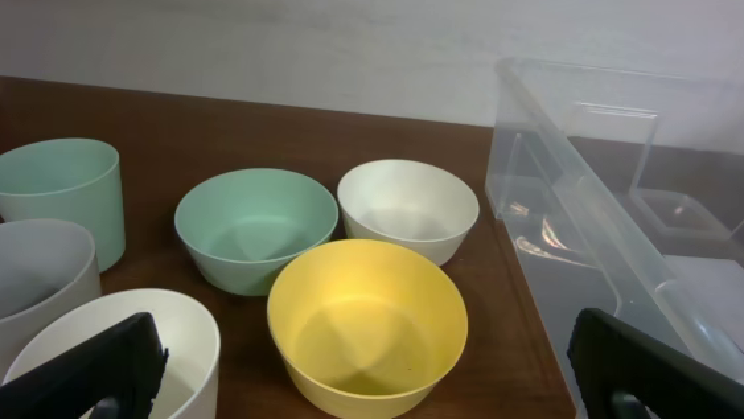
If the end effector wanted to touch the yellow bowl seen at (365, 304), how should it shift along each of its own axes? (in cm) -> Left by 0.4 centimetres, then down by 14.2 centimetres, then forward by 16.7 centimetres
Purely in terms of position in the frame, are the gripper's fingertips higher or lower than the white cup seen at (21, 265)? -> Lower
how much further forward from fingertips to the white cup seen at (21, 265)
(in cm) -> 12.2 centimetres
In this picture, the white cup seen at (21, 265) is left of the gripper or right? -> Left
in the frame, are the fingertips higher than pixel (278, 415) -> Yes
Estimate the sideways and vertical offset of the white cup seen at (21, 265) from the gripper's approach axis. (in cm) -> Left by 19.6 centimetres, then down by 7.5 centimetres
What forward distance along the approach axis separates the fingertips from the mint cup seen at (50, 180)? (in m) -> 0.209 metres
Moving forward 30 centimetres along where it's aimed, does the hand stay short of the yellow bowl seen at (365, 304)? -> No
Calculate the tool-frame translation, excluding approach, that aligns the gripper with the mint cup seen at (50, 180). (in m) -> Left by 0.235 metres, then down by 0.064 metres
